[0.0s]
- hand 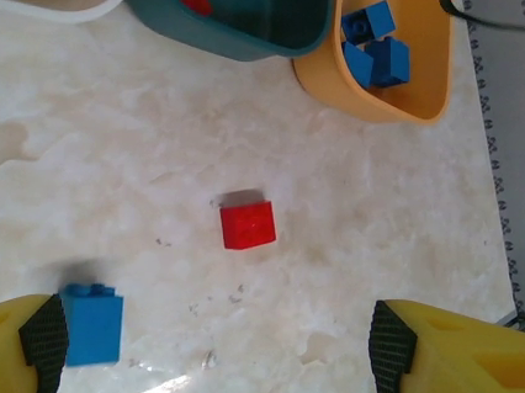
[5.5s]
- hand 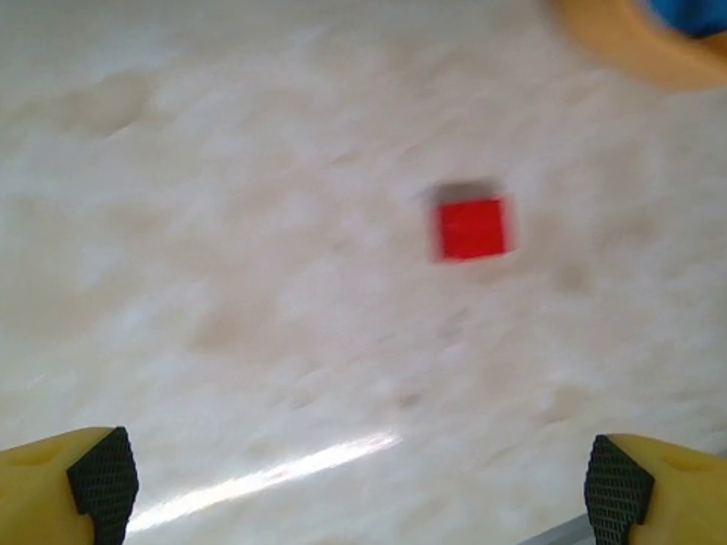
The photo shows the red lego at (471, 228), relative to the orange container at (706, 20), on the left.
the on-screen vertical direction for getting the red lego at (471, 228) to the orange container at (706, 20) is up
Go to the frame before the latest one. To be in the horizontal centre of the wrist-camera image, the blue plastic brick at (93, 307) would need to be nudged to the right.
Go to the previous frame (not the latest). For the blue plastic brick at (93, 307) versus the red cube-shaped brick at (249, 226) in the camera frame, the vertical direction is down.
